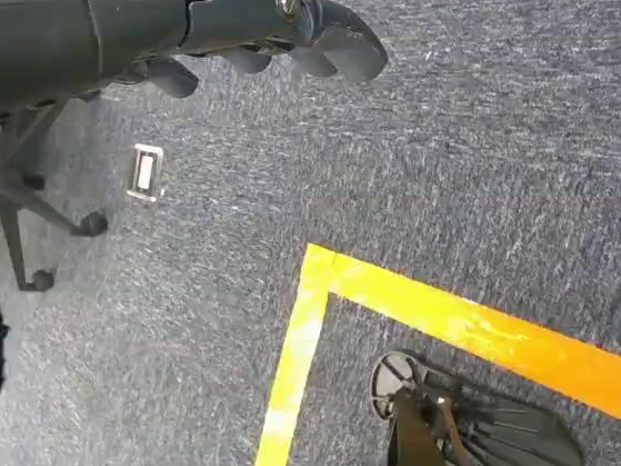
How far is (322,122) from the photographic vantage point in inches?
18.77

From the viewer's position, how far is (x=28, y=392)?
2.452 feet

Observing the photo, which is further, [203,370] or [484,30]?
[203,370]

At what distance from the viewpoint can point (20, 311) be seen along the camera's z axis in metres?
0.774

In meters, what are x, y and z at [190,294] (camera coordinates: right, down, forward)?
(-0.146, 0.074, 0.563)

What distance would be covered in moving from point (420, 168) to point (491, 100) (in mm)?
76

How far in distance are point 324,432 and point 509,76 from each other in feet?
1.157

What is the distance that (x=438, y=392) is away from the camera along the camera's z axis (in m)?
0.390

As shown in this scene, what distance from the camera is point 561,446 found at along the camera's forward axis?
0.352 meters

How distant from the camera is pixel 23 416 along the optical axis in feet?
2.468

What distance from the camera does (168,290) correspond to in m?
0.584

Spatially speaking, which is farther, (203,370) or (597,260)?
(203,370)

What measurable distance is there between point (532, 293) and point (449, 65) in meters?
0.197

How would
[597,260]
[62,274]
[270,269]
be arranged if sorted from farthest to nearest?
[62,274] > [270,269] > [597,260]

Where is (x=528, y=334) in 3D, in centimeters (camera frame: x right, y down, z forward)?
(16.3, 7.7, 37.5)

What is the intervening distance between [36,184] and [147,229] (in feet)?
0.968

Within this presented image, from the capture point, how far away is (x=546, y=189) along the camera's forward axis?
14.74 inches

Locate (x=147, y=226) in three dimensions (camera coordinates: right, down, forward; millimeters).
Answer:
(-216, -9, 610)

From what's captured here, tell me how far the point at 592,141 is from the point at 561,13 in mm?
100

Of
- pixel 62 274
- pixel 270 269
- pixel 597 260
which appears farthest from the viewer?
pixel 62 274

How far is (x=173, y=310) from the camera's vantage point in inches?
22.73

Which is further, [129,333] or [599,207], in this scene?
[129,333]

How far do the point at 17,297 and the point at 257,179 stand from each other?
0.552 meters
